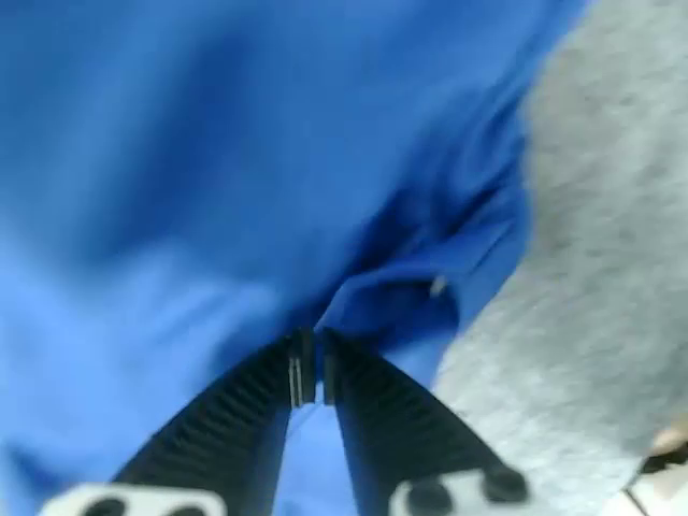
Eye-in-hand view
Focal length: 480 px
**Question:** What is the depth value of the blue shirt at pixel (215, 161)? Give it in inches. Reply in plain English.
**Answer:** Approximately 5.0in.

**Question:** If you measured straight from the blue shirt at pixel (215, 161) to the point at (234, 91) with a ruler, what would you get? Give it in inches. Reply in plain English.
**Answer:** Close to 0.7in.

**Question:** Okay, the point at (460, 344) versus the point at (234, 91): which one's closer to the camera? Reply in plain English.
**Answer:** The point at (234, 91), by the look of it.

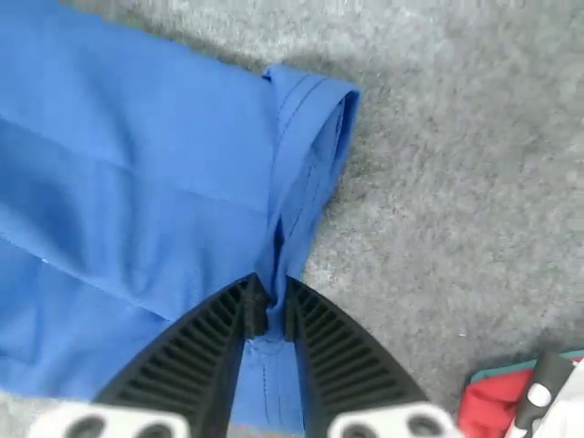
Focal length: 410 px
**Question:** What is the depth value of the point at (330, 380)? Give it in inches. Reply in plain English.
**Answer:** Approximately 3.5in.

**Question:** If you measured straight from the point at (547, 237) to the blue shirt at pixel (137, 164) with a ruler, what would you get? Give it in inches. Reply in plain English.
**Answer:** Close to 7.5in.

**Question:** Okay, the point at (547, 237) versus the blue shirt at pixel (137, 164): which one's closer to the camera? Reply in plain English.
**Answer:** The blue shirt at pixel (137, 164), by the look of it.

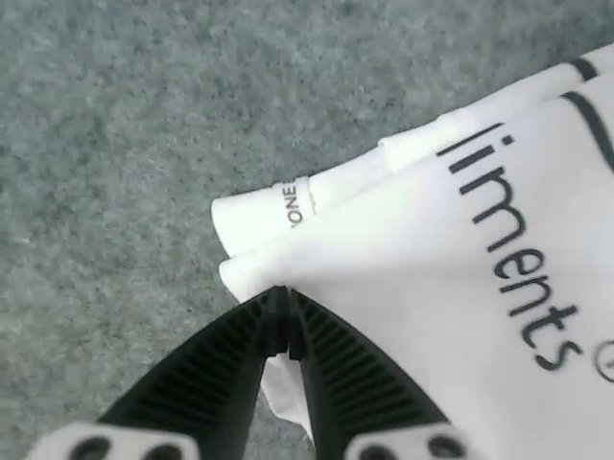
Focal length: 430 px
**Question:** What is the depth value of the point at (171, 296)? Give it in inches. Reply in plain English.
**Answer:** Approximately 5.4in.

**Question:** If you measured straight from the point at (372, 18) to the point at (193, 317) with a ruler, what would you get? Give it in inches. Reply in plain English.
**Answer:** Close to 4.1in.

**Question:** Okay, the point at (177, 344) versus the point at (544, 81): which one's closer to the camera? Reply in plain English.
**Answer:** The point at (544, 81), by the look of it.

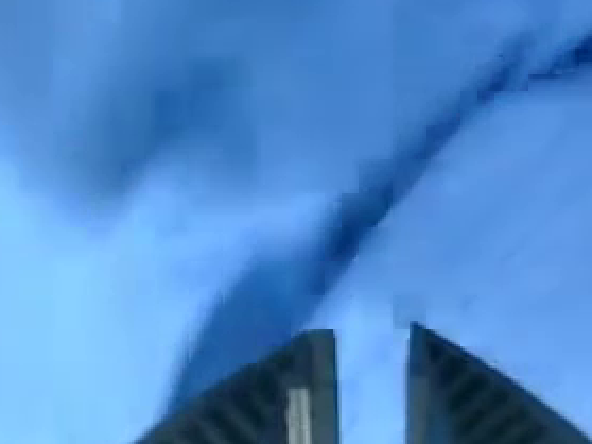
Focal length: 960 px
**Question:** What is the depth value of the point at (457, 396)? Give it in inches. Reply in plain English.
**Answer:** Approximately 4.6in.

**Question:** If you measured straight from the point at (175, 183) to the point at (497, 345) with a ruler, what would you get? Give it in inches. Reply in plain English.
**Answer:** Close to 2.4in.

